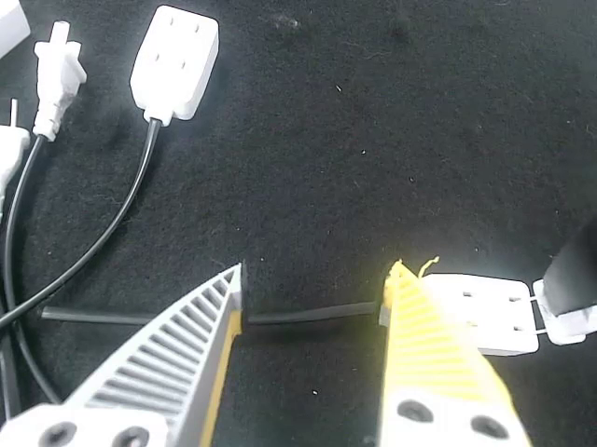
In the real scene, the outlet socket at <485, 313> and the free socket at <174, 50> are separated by 7 in, point to point.
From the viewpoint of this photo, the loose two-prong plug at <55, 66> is 7 in away.
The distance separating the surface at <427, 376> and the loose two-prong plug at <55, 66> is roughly 7 in.
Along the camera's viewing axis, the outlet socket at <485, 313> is 7 in out.
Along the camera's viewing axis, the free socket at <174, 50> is 8 in out.
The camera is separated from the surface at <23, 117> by 7 in.
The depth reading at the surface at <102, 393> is 3 in.
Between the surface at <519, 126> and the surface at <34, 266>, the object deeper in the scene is the surface at <519, 126>.
